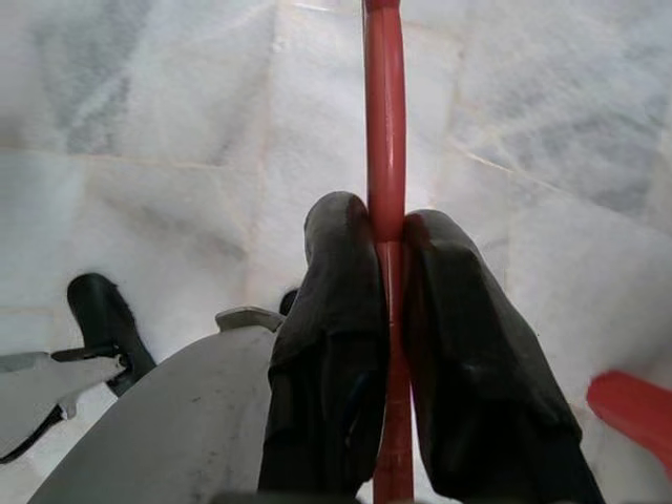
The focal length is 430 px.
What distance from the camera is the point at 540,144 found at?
2.060ft

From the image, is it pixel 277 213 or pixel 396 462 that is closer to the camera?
pixel 396 462

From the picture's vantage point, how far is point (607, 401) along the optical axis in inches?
23.98

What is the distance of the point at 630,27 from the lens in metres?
0.629

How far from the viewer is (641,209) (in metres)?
0.638

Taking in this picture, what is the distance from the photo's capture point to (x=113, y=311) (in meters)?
0.587

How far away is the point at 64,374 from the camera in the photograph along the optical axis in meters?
0.559

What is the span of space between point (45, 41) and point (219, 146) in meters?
0.292

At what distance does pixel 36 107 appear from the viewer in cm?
61.1

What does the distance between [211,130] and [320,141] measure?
0.159 m

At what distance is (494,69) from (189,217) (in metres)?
0.494

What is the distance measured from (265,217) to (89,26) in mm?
373

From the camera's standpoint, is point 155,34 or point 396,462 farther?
point 155,34

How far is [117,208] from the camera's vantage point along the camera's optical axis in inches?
24.17

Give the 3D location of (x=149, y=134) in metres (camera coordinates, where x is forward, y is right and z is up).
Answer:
(0.613, -0.273, 0.161)

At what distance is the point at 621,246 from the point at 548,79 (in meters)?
0.272

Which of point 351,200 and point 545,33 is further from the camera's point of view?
point 545,33

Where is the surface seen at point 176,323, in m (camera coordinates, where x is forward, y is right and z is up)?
(0.619, -0.235, -0.114)

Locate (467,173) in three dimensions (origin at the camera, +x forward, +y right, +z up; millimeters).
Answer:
(625, 191, 106)

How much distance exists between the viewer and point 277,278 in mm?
620

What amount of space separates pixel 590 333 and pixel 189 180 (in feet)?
2.101
